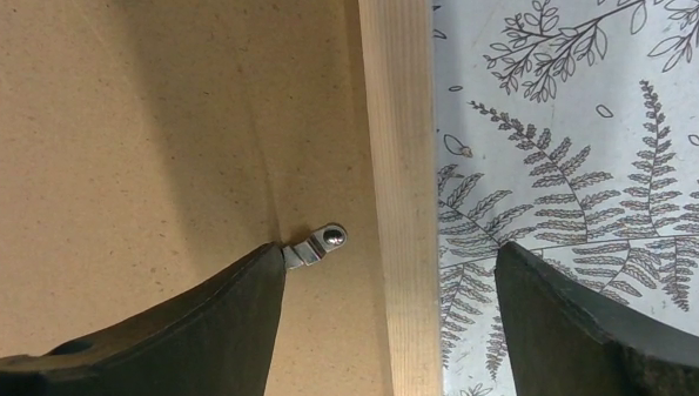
(1) In this picture, how far from the camera is the spot at pixel (414, 314)?
Solution: approx. 15.5 centimetres
(2) From the camera's viewpoint, is the spot at pixel (48, 274) closer in than the spot at pixel (9, 91)?
Solution: no
(3) The spot at pixel (67, 239) closer than 30 centimetres to the lens?
Solution: yes
(4) From where this photo was taken, how far away is the spot at pixel (353, 24)?
Solution: approx. 12.1 centimetres
(5) How much is the distance from the spot at pixel (543, 290) to the spot at pixel (67, 239)?
Solution: approx. 14.5 centimetres
